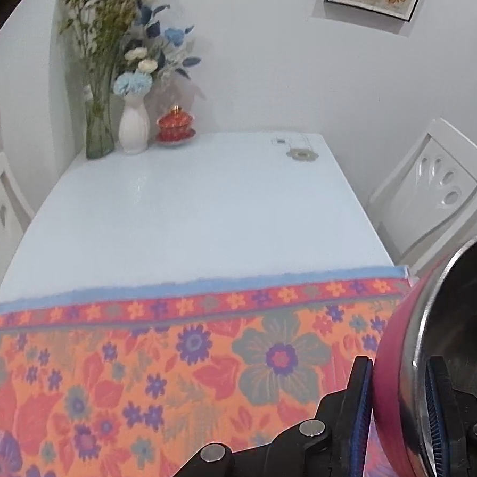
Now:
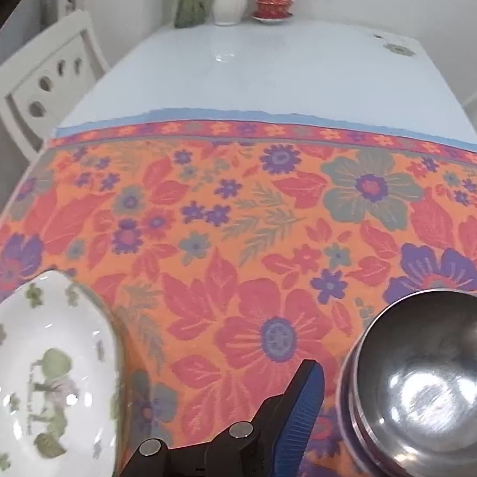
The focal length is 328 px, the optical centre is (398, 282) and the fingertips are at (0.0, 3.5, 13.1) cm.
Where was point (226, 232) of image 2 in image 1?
[165, 435]
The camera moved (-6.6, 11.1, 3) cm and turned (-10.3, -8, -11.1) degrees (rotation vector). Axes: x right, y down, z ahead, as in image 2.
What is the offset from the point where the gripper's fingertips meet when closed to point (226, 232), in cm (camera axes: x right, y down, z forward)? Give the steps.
In image 1: (165, 435)
Lens distortion: too large to triangulate
Estimated depth: about 27.6 cm
Right of the camera: about -16.2 cm
Down from the camera: about -4.7 cm
Offset = (right, down, depth) - fingertips = (-16.2, -4.7, 27.6) - (0.0, 3.5, 13.1) = (-16.2, -8.2, 14.5) cm
Between the fingers? no
